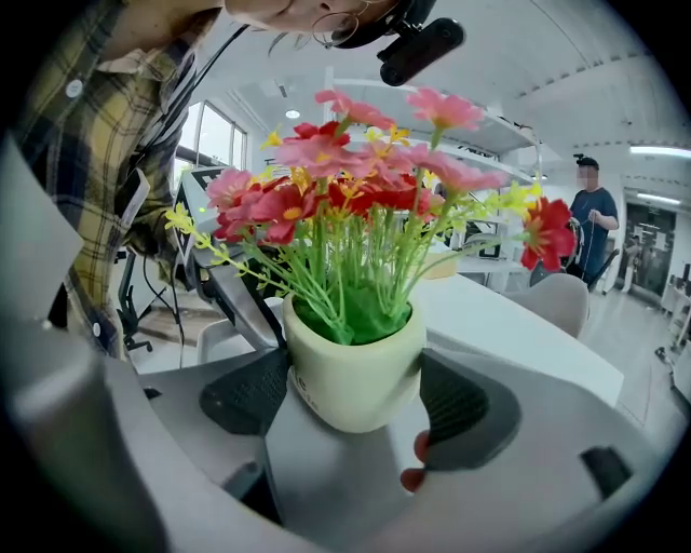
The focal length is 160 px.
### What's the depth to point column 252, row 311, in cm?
11.6 cm.

